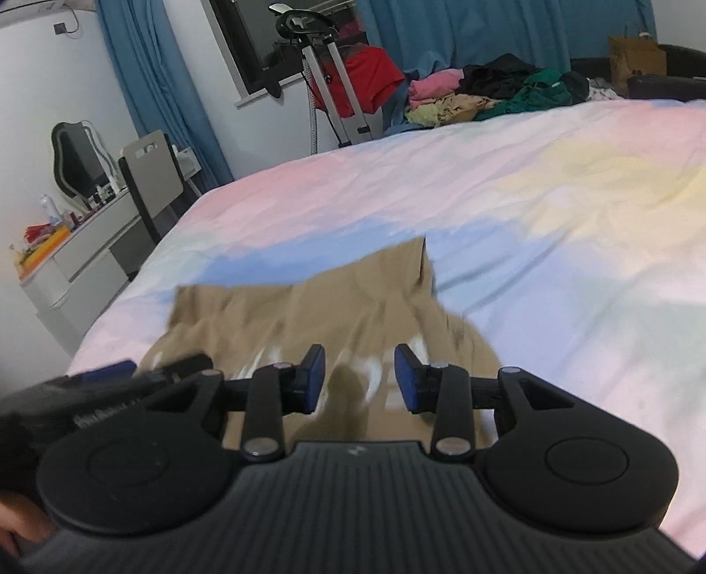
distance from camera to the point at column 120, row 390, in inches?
4.7 inches.

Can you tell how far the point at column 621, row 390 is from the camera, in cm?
13.7 centimeters.

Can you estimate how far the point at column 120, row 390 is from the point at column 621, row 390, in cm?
27.1 centimeters.

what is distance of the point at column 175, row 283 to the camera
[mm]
425 millimeters.

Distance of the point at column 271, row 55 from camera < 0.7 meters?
No.

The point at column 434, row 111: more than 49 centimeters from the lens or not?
Yes.

